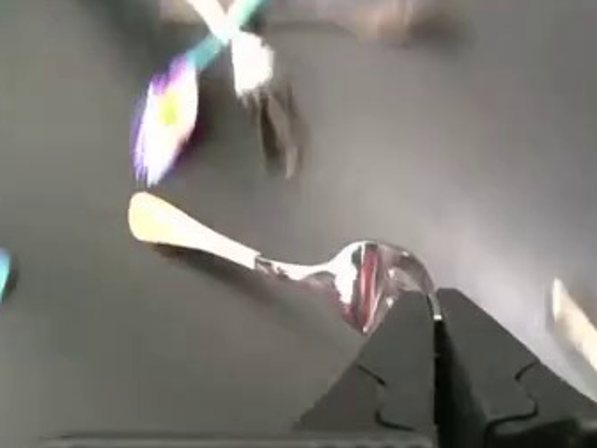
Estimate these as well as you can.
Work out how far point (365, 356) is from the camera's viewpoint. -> 7.7cm.
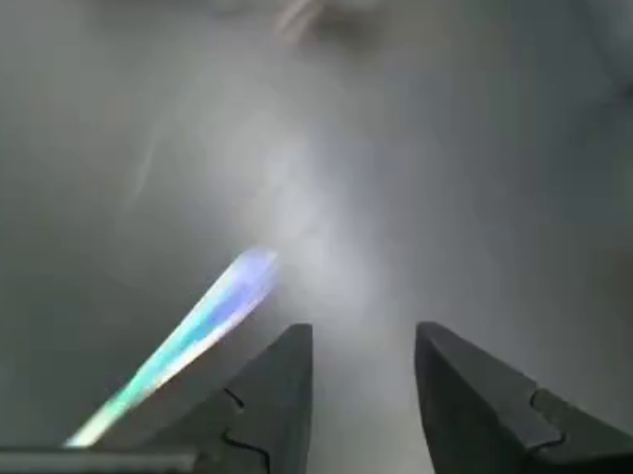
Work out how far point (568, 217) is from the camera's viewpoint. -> 22.3cm.
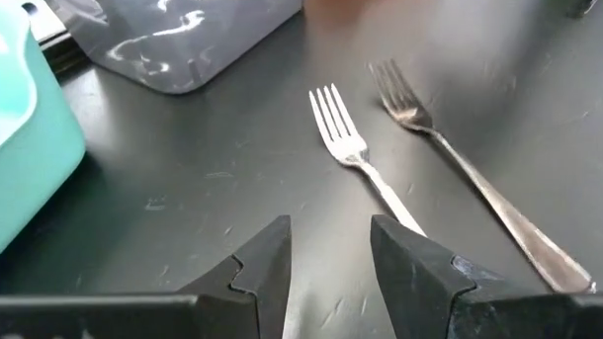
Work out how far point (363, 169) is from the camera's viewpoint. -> 18.3cm.
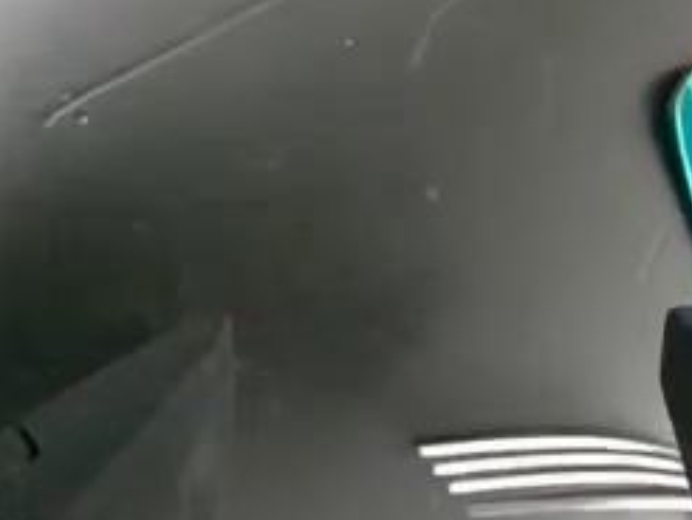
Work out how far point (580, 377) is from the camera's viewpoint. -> 14.5cm.
